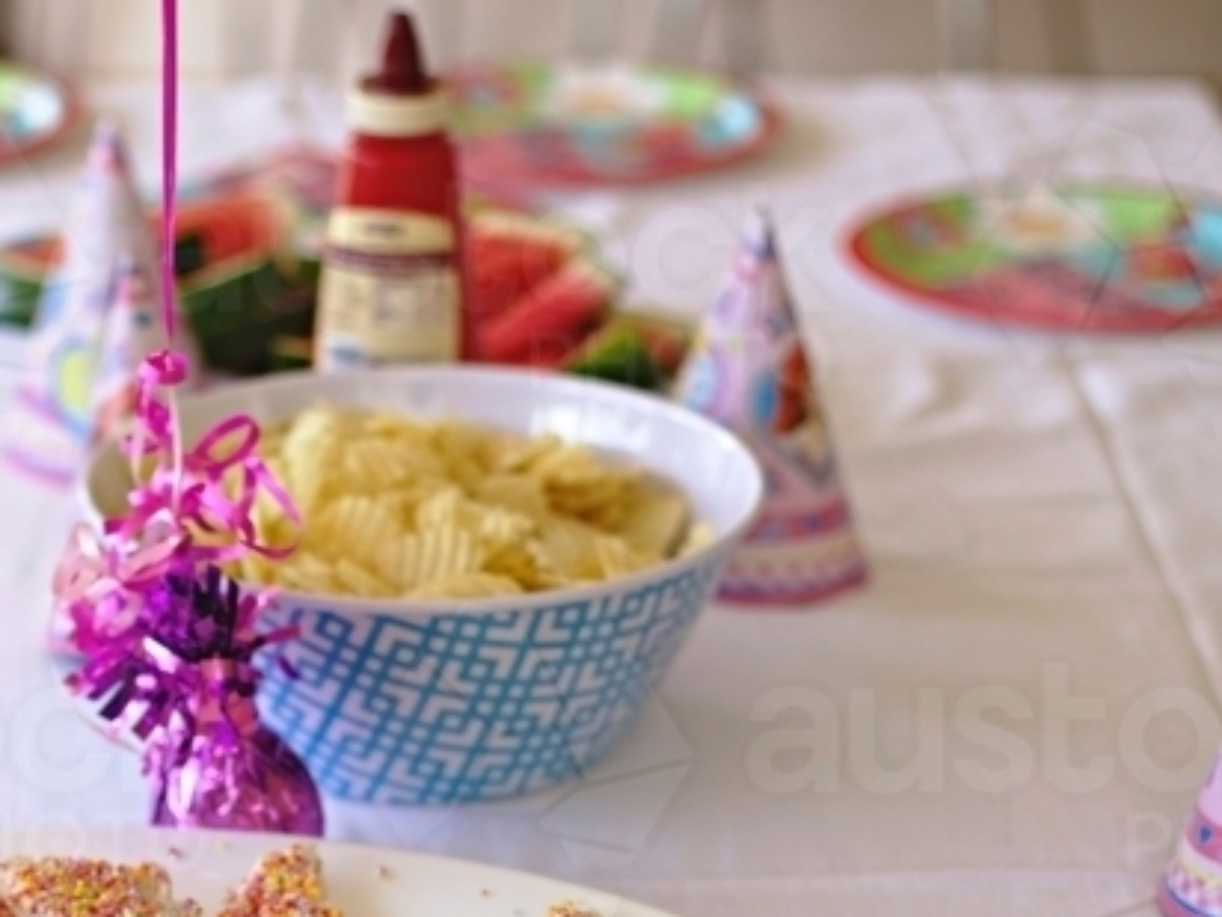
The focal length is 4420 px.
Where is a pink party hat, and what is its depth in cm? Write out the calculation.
Pixel: (775, 434)
Endpoints: (748, 218), (808, 603)
Size in the image = √((808 - 748)² + (603 - 218)²) = 390 px
Physical size ≈ 15.8 cm
Distance = focal length × physical size / size in the image = 4420 × 15.8 / 390 = 179.1 cm
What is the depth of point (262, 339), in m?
1.878
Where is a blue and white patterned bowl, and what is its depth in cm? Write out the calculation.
Pixel: (484, 651)
Endpoints: (265, 710), (757, 467)
Size in the image = √((757 - 265)² + (710 - 467)²) = 549 px
Physical size ≈ 19.7 cm
Distance = focal length × physical size / size in the image = 4420 × 19.7 / 549 = 158.6 cm
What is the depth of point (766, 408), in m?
1.777
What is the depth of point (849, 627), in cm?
178.8
